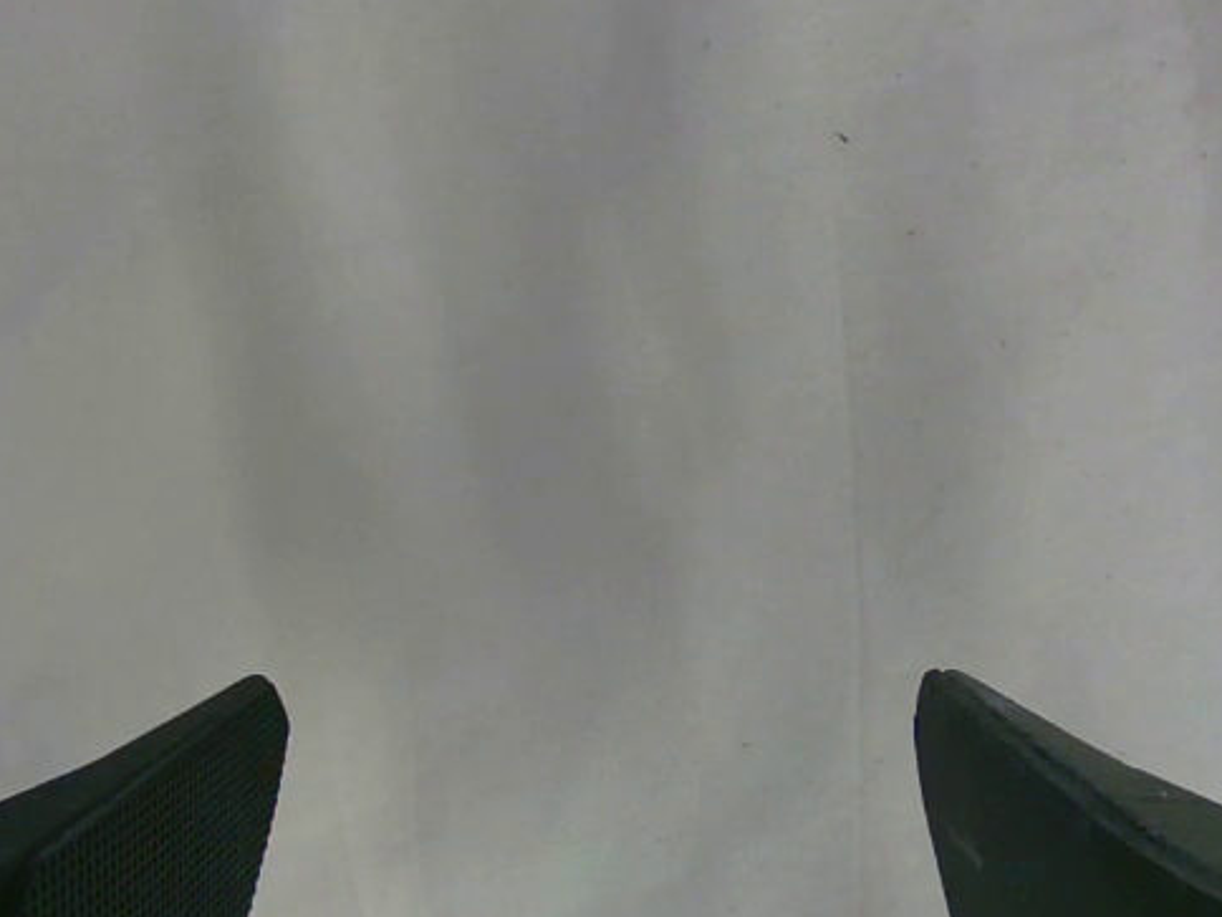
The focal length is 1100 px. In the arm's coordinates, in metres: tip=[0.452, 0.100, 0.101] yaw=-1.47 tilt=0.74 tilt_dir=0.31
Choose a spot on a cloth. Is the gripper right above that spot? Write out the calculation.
Cloth: pixel (584, 354)
Where the gripper would land: (670, 594)
Gap right in the image ≈ -0.018 m
Gap up in the image ≈ 0.049 m
Image right, in the arm's axes = (cos(yaw), sin(yaw)) = (cos(-1.47), sin(-1.47)) = (0.101, -0.995)
Image up, in the arm's axes = (-sin(yaw), cos(yaw)) = (0.995, 0.101)
Move = gap right * image right + gap up * image up = -0.018 * (0.101, -0.995) + 0.049 * (0.995, 0.101) = (0.047, 0.023) m
Goal = tip + move = (0.452, 0.100) + (0.047, 0.023) = (0.499, 0.123) m
Distance to move = sqrt(0.047^2 + 0.023^2) = 0.052 m
Lined up (within 0.02 m)? 0.052 >= 0.02, so no
